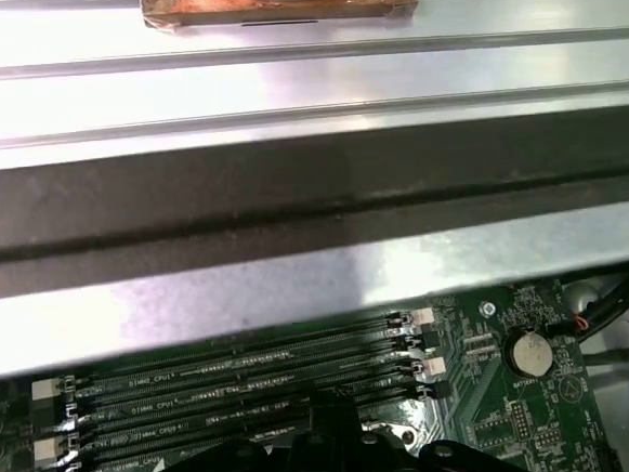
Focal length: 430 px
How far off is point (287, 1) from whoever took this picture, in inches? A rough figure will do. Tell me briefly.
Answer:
Roughly 9 in.
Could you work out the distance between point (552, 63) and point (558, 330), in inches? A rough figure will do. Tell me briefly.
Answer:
approx 7 in
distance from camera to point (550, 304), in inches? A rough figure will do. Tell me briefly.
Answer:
Point (550, 304) sits about 8 in away.
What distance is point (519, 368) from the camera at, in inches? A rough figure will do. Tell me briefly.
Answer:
8 in from the camera.
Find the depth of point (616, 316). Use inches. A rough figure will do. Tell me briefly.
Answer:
Maybe 9 in.
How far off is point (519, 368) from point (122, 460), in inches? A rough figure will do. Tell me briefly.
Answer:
~7 in
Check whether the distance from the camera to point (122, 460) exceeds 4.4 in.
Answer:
Yes.
